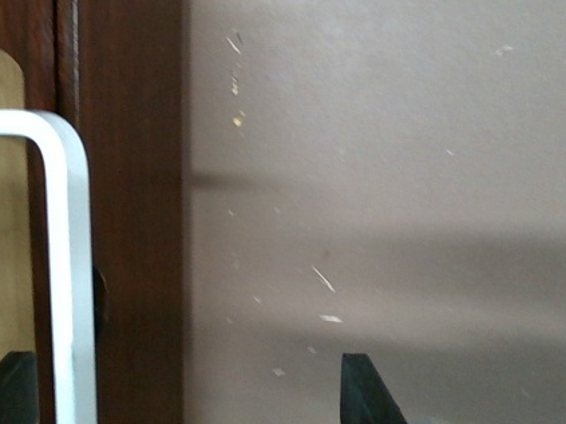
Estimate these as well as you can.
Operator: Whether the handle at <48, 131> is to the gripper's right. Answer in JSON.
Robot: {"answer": false}
